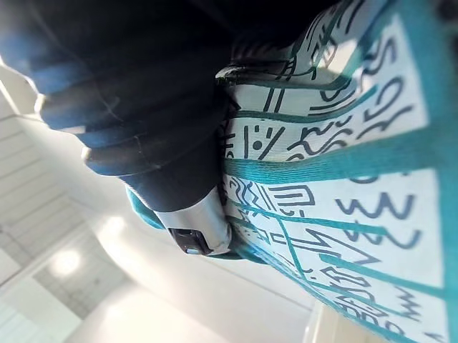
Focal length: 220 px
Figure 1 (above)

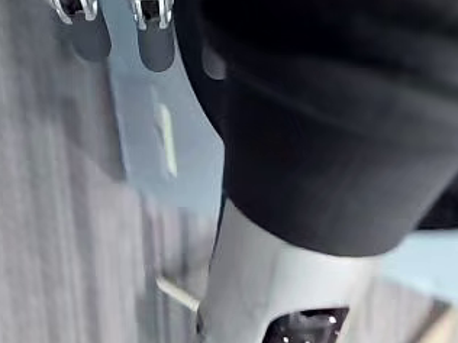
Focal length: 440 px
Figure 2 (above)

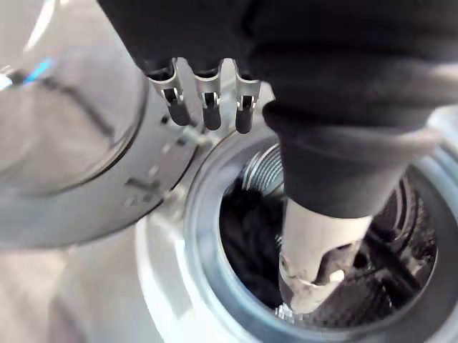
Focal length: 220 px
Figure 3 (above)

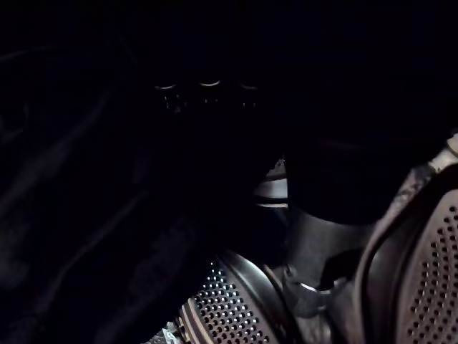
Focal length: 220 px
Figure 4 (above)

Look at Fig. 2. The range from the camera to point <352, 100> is 7.4 cm.
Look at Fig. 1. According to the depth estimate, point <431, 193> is 8.1 cm from the camera.
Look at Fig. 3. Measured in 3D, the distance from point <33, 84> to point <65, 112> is 3.4 cm.
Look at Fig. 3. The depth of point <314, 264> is 8.3 cm.
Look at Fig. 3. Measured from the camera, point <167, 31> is 6.1 cm away.
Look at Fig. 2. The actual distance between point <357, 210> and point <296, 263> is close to 2.1 cm.
